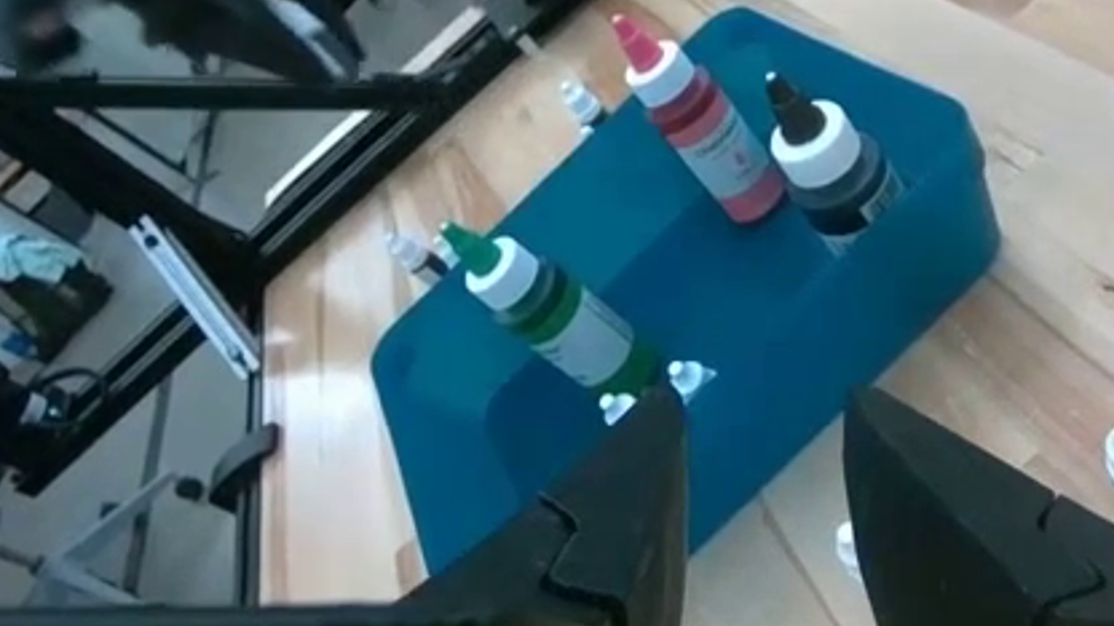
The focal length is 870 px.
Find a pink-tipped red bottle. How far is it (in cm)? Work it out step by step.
Location: (689, 108)
Endpoints: (615, 16), (771, 210)
Apparent size = √((771 − 615)² + (210 − 16)²) = 249 px
Physical size ≈ 11.7 cm
Distance from the camera = focal length × physical size / apparent size = 870 × 11.7 / 249 = 40.9 cm
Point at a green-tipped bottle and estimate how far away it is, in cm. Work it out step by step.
Location: (547, 306)
Endpoints: (522, 336), (571, 279)
Apparent size = √((571 − 522)² + (336 − 279)²) = 75 px
Physical size ≈ 3.1 cm
Distance from the camera = focal length × physical size / apparent size = 870 × 3.1 / 75 = 36.0 cm
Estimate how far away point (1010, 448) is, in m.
0.293
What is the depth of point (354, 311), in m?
0.619
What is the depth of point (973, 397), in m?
0.311
